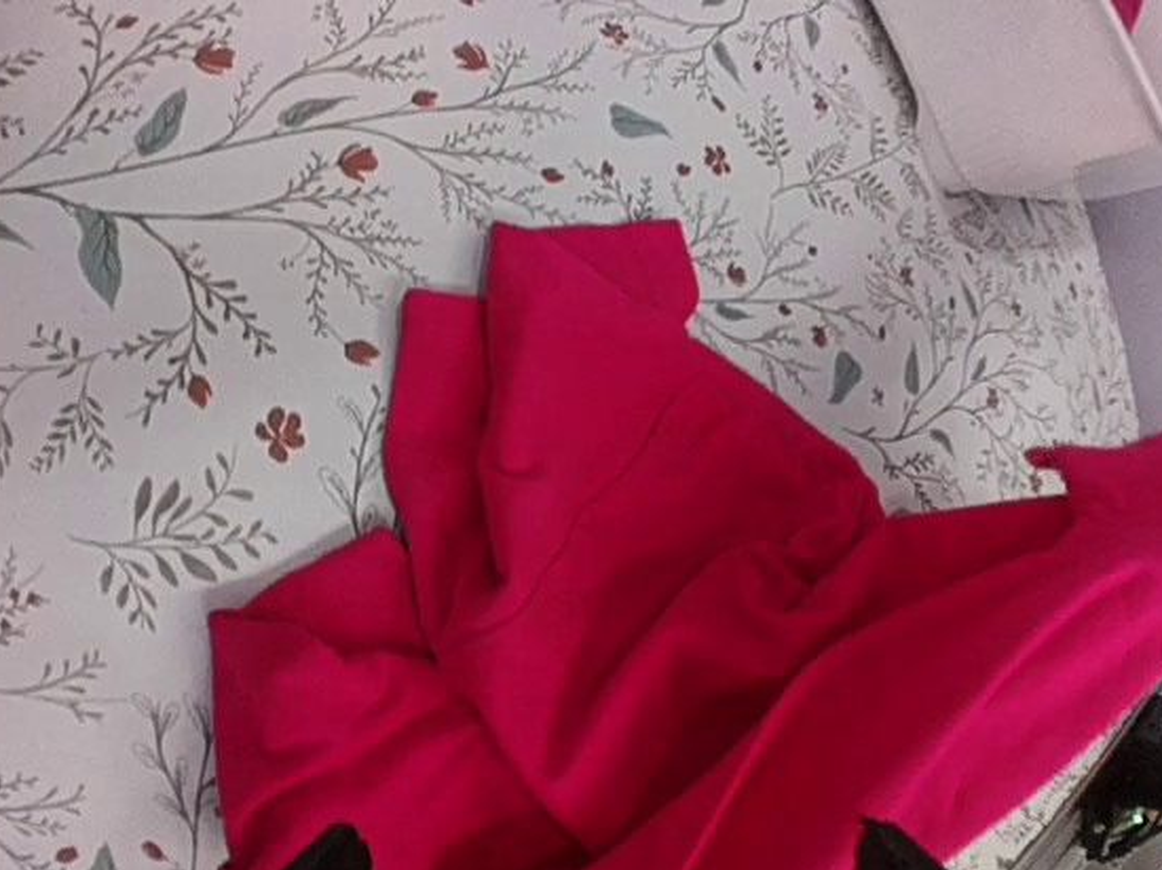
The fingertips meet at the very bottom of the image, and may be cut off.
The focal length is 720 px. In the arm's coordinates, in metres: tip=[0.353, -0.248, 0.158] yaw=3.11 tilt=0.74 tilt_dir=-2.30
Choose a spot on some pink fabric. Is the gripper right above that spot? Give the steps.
Pink fabric: at (607, 712)
Spot straight below the gripper: (394, 704)
Error right in the image ~ 0.065 m
Error up in the image ~ -0.004 m
Image right, in the arm's axes = (cos(yaw), sin(yaw)) = (cos(3.11), sin(3.11)) = (-1.000, 0.032)
Image up, in the arm's axes = (-sin(yaw), cos(yaw)) = (-0.032, -1.000)
Move = error right * image right + error up * image up = 0.065 * (-1.000, 0.032) + (-0.004) * (-0.032, -1.000) = (-0.065, 0.006) m
Target = tip + move = (0.353, -0.248) + (-0.065, 0.006) = (0.288, -0.242) m
Distance to move = sqrt((-0.065)**2 + 0.006**2) = 0.065 m
Lined up (within 0.02 m)? 0.065 >= 0.02, so no
